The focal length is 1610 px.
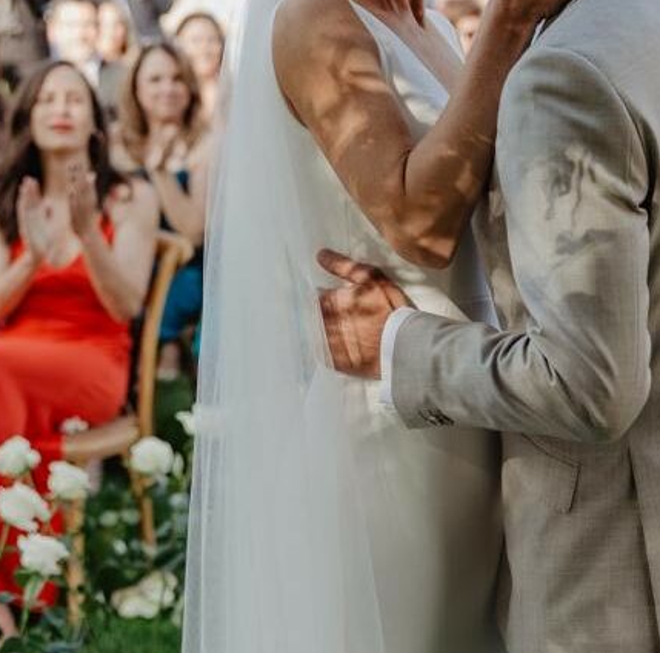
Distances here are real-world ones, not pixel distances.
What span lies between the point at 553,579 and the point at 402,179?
63 cm

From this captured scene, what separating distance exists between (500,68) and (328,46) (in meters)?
0.37

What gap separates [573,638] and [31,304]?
3.61 m

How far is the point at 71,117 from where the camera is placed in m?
5.70

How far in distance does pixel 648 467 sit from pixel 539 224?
1.30 feet

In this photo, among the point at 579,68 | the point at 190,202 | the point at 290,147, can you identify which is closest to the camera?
the point at 579,68

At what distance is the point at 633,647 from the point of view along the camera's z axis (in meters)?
2.26

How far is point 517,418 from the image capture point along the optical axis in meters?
2.16

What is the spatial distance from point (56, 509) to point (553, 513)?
2519 millimetres

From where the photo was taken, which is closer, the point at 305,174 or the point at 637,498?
the point at 637,498

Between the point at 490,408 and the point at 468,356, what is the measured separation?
81 millimetres

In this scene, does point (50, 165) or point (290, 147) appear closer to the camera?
point (290, 147)

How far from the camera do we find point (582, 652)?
228 cm

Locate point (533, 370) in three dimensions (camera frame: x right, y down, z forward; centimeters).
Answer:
(26, 6, 210)

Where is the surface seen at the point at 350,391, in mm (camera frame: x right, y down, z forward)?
(34, 111, 2732)

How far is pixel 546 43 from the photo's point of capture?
2.06 m

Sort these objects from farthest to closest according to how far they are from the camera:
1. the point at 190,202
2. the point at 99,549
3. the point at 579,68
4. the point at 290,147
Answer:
the point at 190,202
the point at 99,549
the point at 290,147
the point at 579,68

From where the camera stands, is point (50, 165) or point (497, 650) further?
point (50, 165)

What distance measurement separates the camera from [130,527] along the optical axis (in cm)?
577

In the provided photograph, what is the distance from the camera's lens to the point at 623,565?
2.25m

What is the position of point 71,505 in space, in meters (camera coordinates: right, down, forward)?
(-0.76, 0.52, 4.69)

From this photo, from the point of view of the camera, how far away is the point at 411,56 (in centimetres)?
269

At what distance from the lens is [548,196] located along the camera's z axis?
204 cm
